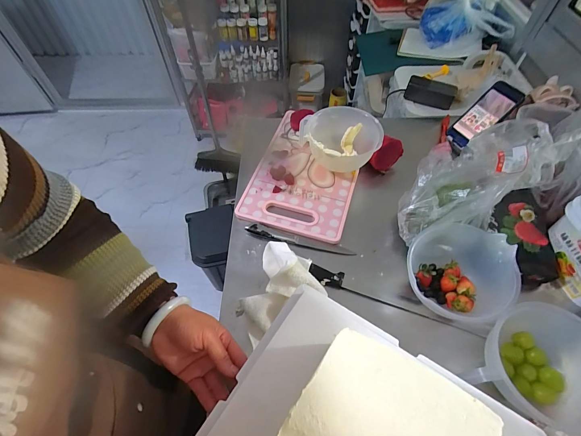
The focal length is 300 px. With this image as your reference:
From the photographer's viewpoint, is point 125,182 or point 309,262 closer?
point 309,262

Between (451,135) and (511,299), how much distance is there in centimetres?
46.0

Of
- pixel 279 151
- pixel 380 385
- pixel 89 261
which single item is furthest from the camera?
pixel 279 151

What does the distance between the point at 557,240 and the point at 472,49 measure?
75.5 cm

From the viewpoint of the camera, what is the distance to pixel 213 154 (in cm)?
133.7

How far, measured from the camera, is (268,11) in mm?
1420

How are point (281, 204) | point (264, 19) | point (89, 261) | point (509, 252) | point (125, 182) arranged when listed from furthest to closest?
1. point (125, 182)
2. point (264, 19)
3. point (281, 204)
4. point (509, 252)
5. point (89, 261)

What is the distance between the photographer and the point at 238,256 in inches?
23.15

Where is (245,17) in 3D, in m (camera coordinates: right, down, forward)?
(-0.215, -0.952, 1.441)

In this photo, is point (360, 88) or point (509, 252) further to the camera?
point (360, 88)

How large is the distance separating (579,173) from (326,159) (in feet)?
1.39

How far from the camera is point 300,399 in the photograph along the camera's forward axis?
266 millimetres

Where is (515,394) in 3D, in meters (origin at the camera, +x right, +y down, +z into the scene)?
(0.287, 0.225, 0.386)

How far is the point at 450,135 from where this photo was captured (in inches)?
29.77

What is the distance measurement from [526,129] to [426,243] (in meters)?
0.25

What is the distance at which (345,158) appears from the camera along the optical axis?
59.9cm

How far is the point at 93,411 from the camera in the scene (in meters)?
0.31

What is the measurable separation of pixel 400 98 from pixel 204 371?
0.86 meters

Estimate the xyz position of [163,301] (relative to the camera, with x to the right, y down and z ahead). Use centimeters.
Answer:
(-16.3, 10.7, 38.9)

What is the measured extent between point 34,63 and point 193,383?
2250mm

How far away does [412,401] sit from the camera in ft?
0.85

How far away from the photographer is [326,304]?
1.291 ft

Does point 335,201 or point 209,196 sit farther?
point 209,196
